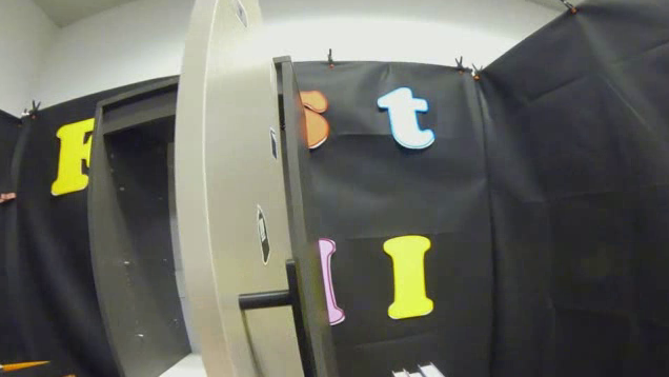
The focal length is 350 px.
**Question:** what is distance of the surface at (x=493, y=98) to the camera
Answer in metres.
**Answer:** 1.060 m

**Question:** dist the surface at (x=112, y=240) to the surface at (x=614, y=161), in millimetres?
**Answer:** 1101 mm

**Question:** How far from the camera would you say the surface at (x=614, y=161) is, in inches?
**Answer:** 23.7 in

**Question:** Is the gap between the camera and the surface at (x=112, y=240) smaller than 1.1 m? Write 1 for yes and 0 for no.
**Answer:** 1

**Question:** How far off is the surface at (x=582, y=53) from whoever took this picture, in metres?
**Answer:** 0.662 m

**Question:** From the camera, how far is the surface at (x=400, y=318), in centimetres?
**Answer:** 96.4 cm

